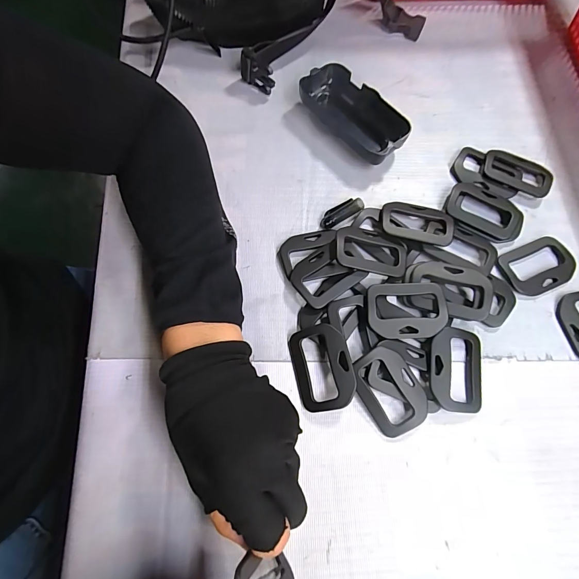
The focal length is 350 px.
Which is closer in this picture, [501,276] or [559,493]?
[559,493]

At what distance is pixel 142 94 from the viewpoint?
250 millimetres

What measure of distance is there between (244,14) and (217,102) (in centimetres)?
8.4

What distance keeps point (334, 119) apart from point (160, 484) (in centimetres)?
34.4

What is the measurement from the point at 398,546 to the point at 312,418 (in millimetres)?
97

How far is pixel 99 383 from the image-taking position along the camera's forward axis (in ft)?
0.84

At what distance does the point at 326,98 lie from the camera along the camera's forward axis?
344 mm

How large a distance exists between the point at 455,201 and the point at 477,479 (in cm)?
22.2

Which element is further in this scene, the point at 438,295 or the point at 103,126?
the point at 438,295

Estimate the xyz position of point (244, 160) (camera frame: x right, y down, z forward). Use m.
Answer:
(-0.042, -0.121, 0.324)

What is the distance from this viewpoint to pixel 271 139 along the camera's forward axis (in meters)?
0.33

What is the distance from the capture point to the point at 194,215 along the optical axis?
0.24m

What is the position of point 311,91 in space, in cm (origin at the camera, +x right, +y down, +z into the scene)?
(2.2, -19.1, 33.4)

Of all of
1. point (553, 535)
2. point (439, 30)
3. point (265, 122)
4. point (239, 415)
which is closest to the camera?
point (239, 415)

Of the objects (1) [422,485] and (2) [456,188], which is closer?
(1) [422,485]

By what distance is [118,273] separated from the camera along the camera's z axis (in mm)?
285

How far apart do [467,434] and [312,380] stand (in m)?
0.12

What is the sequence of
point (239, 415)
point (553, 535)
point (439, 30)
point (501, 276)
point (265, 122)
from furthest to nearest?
point (439, 30) → point (265, 122) → point (501, 276) → point (553, 535) → point (239, 415)

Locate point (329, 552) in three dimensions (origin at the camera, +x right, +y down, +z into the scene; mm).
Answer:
(26, 171, 225)

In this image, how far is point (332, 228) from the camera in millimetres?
297

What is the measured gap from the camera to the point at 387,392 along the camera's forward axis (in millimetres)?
254

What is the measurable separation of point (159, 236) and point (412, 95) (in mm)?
297

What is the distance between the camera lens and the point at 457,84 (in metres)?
0.36
